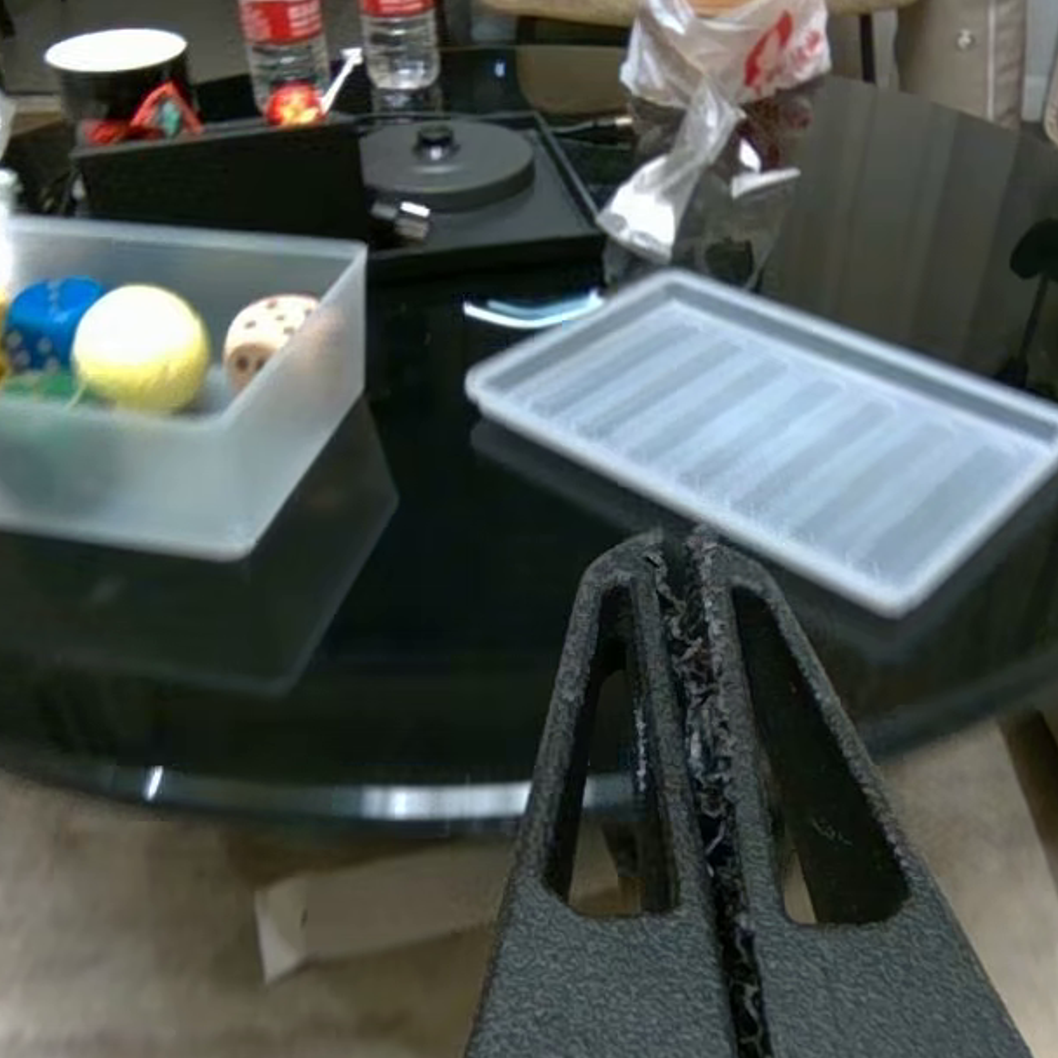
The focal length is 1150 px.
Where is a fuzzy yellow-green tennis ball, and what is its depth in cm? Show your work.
Location: (140, 336)
Edges: (77, 332), (207, 364)
Size in the image = √((207 - 77)² + (364 - 332)²) = 134 px
Actual size ≈ 6.2 cm
Depth = focal length × actual size / size in the image = 1150 × 6.2 / 134 = 53.2 cm
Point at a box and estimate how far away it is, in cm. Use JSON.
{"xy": [202, 470], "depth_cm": 45.9}
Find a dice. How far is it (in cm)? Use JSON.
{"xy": [47, 310], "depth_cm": 56.8}
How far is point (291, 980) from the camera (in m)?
0.801
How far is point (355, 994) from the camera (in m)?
0.789
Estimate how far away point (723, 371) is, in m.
0.610
